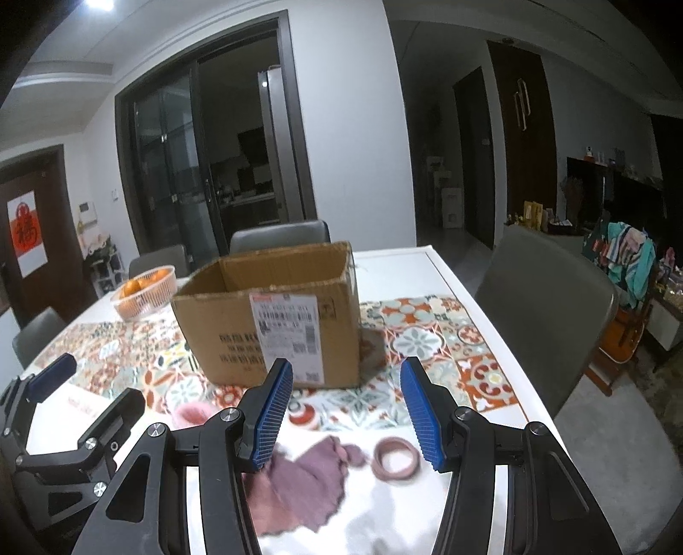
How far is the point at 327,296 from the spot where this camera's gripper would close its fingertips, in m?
0.134

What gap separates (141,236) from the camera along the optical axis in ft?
5.410

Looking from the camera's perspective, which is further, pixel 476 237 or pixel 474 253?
pixel 476 237

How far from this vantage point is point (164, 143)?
1.371 metres

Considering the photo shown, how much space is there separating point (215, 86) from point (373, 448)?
10.286ft

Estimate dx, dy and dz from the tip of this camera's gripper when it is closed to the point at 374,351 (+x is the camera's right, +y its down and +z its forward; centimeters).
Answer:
(4.2, 4.8, 25.3)

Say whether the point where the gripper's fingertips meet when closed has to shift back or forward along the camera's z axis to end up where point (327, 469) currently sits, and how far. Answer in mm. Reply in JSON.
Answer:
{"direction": "forward", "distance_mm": 80}

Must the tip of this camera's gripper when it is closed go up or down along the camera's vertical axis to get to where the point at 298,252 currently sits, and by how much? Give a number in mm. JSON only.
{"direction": "up", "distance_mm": 100}

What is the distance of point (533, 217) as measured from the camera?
181.5cm

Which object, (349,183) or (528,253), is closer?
(528,253)

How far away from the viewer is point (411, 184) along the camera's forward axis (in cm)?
139.5

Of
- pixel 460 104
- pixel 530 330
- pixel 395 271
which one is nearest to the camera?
pixel 530 330

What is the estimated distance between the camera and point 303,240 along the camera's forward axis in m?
0.800

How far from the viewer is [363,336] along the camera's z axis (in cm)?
41.8

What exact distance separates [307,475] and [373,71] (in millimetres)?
1686

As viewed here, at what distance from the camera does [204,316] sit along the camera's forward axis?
28.2 centimetres

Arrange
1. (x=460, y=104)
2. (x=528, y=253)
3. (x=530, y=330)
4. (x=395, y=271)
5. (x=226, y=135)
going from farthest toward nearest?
(x=226, y=135) > (x=460, y=104) > (x=395, y=271) > (x=528, y=253) > (x=530, y=330)

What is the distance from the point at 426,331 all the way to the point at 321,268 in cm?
19.3

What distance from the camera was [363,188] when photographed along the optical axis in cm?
142.3

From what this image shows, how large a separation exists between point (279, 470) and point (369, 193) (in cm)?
145.3

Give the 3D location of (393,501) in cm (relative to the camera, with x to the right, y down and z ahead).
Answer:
(4.4, 18.9, 18.2)

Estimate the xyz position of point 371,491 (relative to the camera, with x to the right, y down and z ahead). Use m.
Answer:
(0.024, 0.184, 0.196)

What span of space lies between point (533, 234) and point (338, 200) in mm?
1215

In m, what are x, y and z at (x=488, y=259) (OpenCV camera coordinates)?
(1.452, -0.355, 2.378)

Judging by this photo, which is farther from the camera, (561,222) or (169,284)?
(561,222)

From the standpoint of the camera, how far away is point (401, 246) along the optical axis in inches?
62.05

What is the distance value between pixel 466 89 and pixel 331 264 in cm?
326.6
